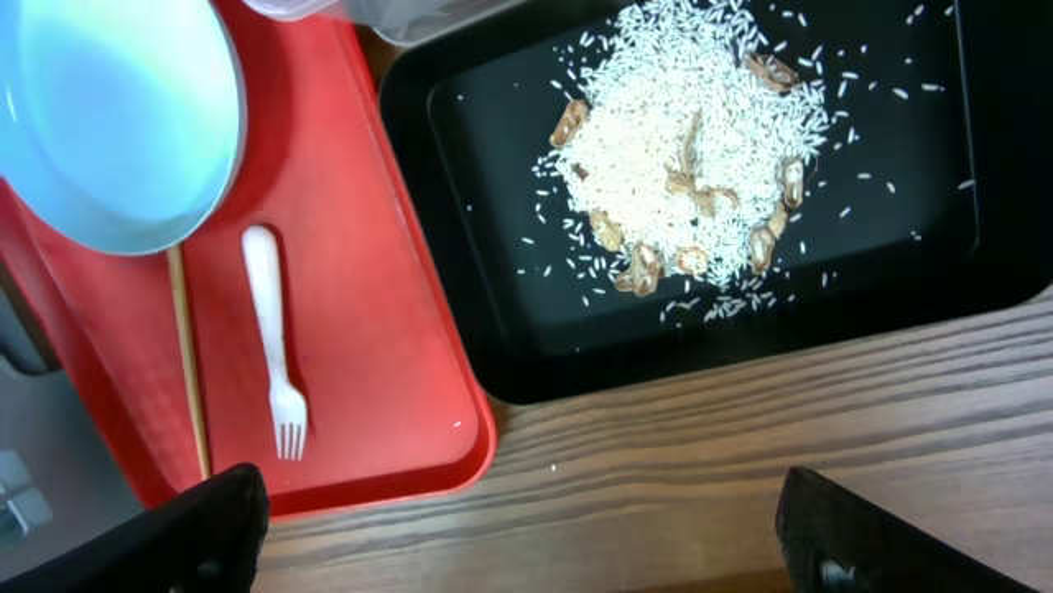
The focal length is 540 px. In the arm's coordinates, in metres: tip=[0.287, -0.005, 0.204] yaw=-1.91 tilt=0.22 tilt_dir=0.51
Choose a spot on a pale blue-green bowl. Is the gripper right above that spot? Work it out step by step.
Pale blue-green bowl: pixel (122, 89)
Spot straight below the gripper: (585, 252)
Gap right in the picture ≈ -0.278 m
Gap up in the picture ≈ 0.088 m
Picture right, in the arm's axes = (cos(yaw), sin(yaw)) = (cos(-1.91), sin(-1.91)) = (-0.333, -0.943)
Picture up, in the arm's axes = (-sin(yaw), cos(yaw)) = (0.943, -0.333)
Move = gap right * picture right + gap up * picture up = -0.278 * (-0.333, -0.943) + 0.088 * (0.943, -0.333) = (0.176, 0.233) m
New position = tip + move = (0.287, -0.005) + (0.176, 0.233) = (0.463, 0.228) m
Length of the move = sqrt(0.176^2 + 0.233^2) = 0.292 m
Lined up (within 0.02 m)? 0.292 >= 0.02, so no
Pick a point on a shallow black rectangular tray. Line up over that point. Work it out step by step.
Shallow black rectangular tray: pixel (473, 106)
Spot straight below the gripper: (585, 252)
Gap right in the picture ≈ -0.062 m
Gap up in the picture ≈ 0.077 m
Picture right, in the arm's axes = (cos(yaw), sin(yaw)) = (cos(-1.91), sin(-1.91)) = (-0.333, -0.943)
Picture up, in the arm's axes = (-sin(yaw), cos(yaw)) = (0.943, -0.333)
Move = gap right * picture right + gap up * picture up = -0.062 * (-0.333, -0.943) + 0.077 * (0.943, -0.333) = (0.093, 0.033) m
New position = tip + move = (0.287, -0.005) + (0.093, 0.033) = (0.380, 0.028) m
Length of the move = sqrt(0.093^2 + 0.033^2) = 0.099 m
Lined up already (within 0.02 m)? 0.099 >= 0.02, so no
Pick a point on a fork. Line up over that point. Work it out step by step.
Fork: pixel (257, 239)
Spot straight below the gripper: (585, 252)
Gap right in the picture ≈ -0.199 m
Gap up in the picture ≈ 0.001 m
Picture right, in the arm's axes = (cos(yaw), sin(yaw)) = (cos(-1.91), sin(-1.91)) = (-0.333, -0.943)
Picture up, in the arm's axes = (-sin(yaw), cos(yaw)) = (0.943, -0.333)
Move = gap right * picture right + gap up * picture up = -0.199 * (-0.333, -0.943) + 0.001 * (0.943, -0.333) = (0.067, 0.187) m
New position = tip + move = (0.287, -0.005) + (0.067, 0.187) = (0.354, 0.182) m
Length of the move = sqrt(0.067^2 + 0.187^2) = 0.199 m
Lined up already (within 0.02 m)? 0.199 >= 0.02, so no
